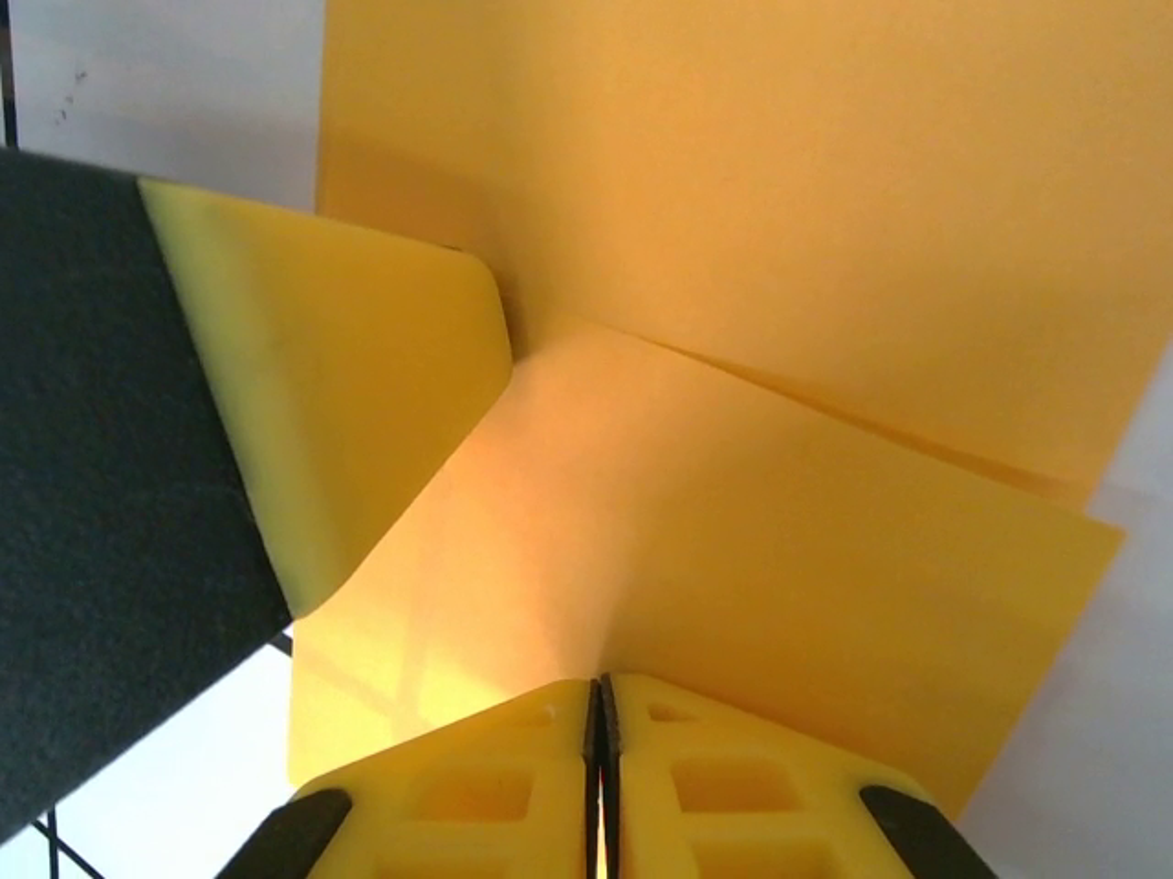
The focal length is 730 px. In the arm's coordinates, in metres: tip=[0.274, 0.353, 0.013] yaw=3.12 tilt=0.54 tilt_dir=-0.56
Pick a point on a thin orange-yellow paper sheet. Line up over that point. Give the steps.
Thin orange-yellow paper sheet: at (649, 513)
Spot straight below the gripper: (608, 706)
Gap right in the picture ≈ 0.006 m
Gap up in the picture ≈ 0.028 m
Picture right, in the arm's axes = (cos(yaw), sin(yaw)) = (cos(3.12), sin(3.12)) = (-1.000, 0.022)
Picture up, in the arm's axes = (-sin(yaw), cos(yaw)) = (-0.022, -1.000)
Move = gap right × picture right + gap up × picture up = 0.006 × (-1.000, 0.022) + 0.028 × (-0.022, -1.000) = (-0.007, -0.028) m
Goal = tip + move = (0.274, 0.353) + (-0.007, -0.028) = (0.267, 0.325) m
Distance to move = √((-0.007)² + (-0.028)²) = 0.029 m
Lined up before the move (within 0.02 m)? 0.029 ≥ 0.02, so no
